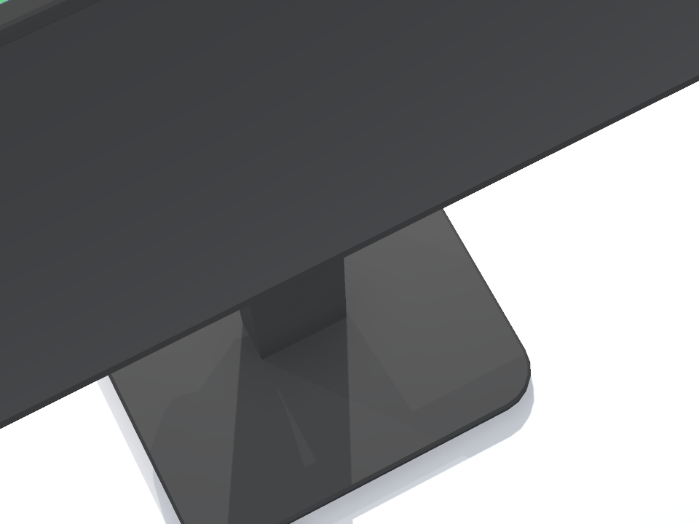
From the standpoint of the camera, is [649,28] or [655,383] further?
[655,383]

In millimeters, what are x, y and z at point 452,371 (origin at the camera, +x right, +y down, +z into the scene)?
(59, 63, 930)

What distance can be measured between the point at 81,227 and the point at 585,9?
22.8cm

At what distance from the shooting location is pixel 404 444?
3.007 ft

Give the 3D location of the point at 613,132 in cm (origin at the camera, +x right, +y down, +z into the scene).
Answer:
(16.1, -7.9, 98.9)

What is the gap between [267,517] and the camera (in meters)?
0.904

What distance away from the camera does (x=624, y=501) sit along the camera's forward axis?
3.001ft

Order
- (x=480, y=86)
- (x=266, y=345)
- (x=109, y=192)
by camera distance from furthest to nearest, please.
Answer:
(x=266, y=345), (x=480, y=86), (x=109, y=192)

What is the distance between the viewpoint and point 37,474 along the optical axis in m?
0.924

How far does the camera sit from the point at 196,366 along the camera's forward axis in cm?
93.3

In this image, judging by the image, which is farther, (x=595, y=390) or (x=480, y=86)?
(x=595, y=390)

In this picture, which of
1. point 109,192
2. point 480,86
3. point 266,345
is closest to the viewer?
point 109,192

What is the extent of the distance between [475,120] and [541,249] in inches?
9.81

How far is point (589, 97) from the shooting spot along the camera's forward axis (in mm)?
778

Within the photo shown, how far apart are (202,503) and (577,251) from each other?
26.6 cm

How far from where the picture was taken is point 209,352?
93.6 centimetres

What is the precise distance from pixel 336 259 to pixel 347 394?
0.465ft

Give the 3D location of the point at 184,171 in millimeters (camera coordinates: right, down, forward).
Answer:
(-63, -35, 621)

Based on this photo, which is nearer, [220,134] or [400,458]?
[220,134]

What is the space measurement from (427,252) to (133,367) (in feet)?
0.604

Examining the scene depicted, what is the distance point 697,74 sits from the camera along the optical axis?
82.8 cm

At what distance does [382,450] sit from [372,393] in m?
0.034

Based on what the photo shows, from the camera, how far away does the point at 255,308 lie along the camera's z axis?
33.28 inches
